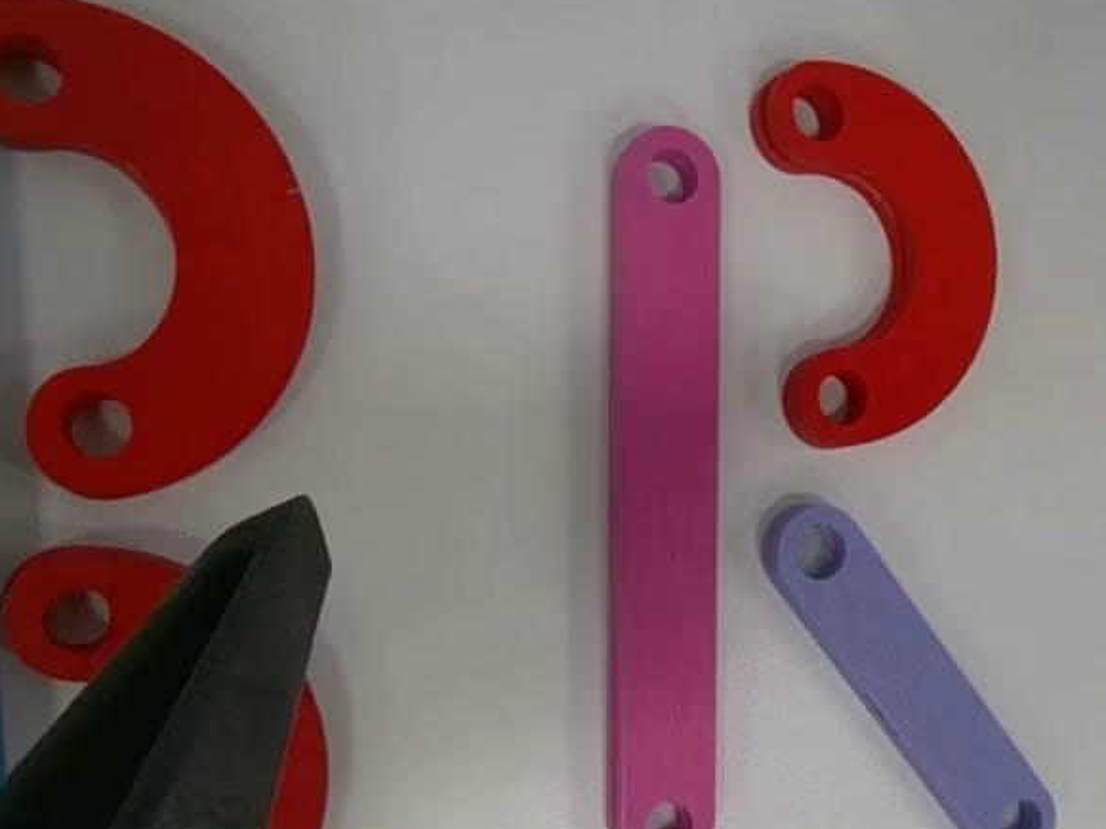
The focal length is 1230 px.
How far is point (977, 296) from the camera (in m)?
0.233
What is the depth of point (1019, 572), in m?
0.250
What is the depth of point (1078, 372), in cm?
25.2
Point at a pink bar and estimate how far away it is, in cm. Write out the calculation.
Location: (664, 229)
Edges: (611, 499), (718, 500)
Size in pixels = √((718 − 611)² + (500 − 499)²) = 107 px
Actual size ≈ 1.9 cm
Depth = focal length × actual size / size in pixels = 1230 × 1.9 / 107 = 21.8 cm
